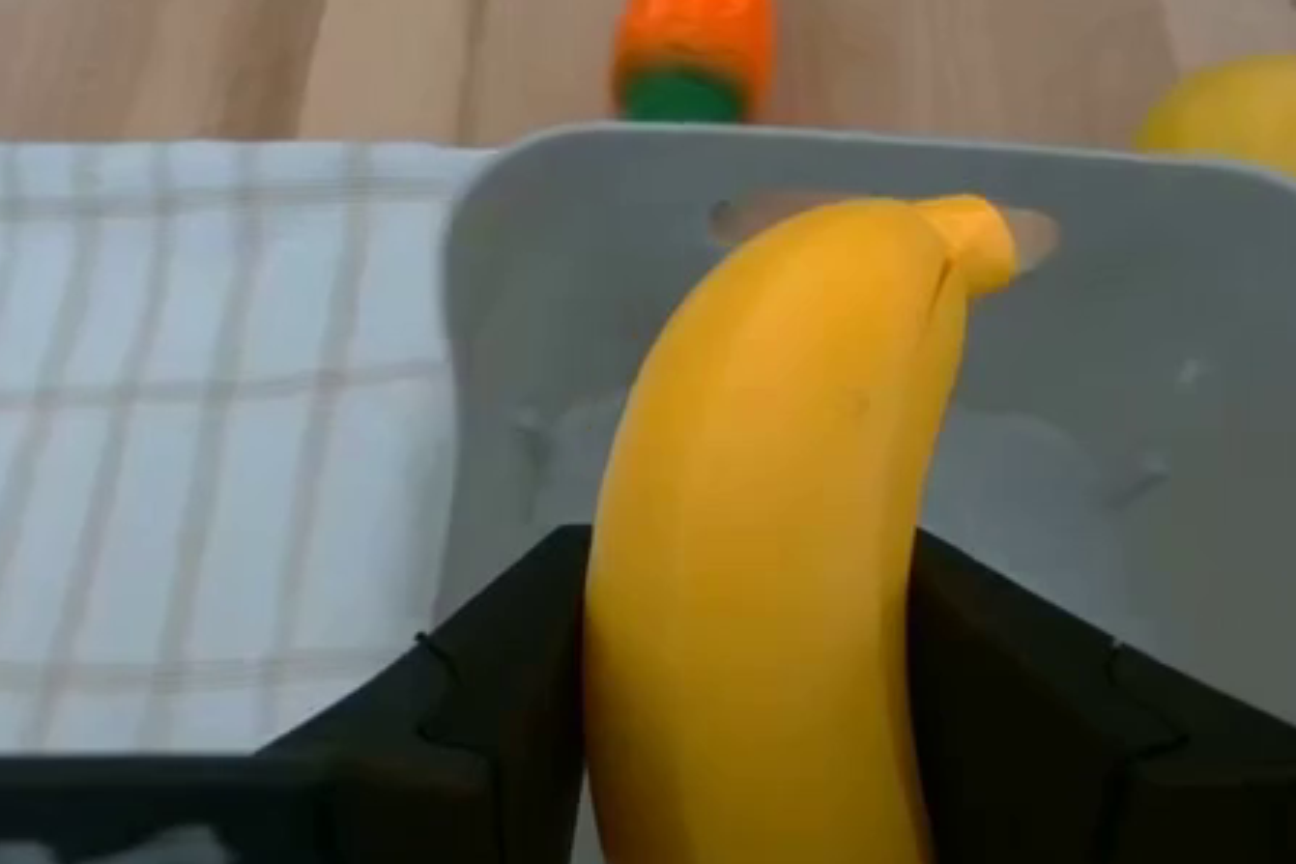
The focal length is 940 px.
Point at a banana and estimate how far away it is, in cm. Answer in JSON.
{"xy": [790, 514], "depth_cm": 7.6}
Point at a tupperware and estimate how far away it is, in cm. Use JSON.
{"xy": [1219, 427], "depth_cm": 16.3}
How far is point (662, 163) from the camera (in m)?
0.15
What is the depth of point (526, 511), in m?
0.19
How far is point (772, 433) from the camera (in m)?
0.08
